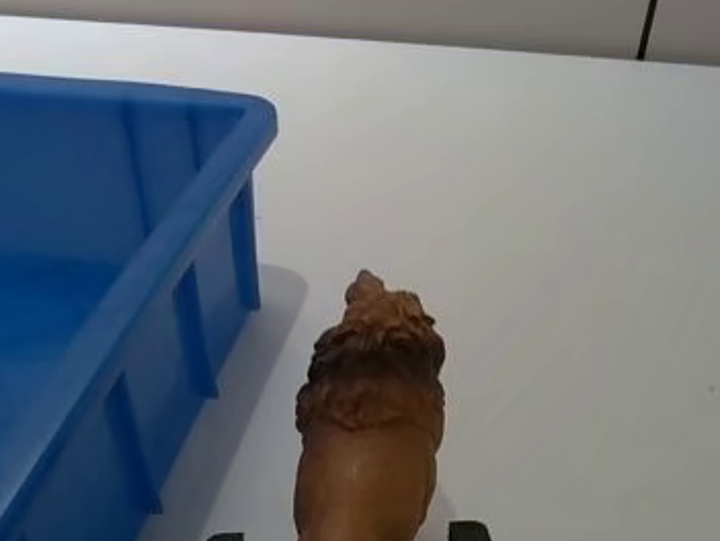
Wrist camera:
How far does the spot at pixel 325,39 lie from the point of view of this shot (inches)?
Close to 20.0 in.

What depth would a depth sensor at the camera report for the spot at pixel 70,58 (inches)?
About 19.1 in from the camera.

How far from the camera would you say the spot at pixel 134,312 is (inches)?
7.1 in from the camera.

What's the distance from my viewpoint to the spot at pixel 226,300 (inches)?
Roughly 10.4 in from the viewpoint.

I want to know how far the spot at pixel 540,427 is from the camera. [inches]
The camera is 10.0 in from the spot at pixel 540,427.

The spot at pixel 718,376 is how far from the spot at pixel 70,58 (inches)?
The distance is about 15.6 in.

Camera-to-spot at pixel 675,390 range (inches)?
I'd say 10.5 in.

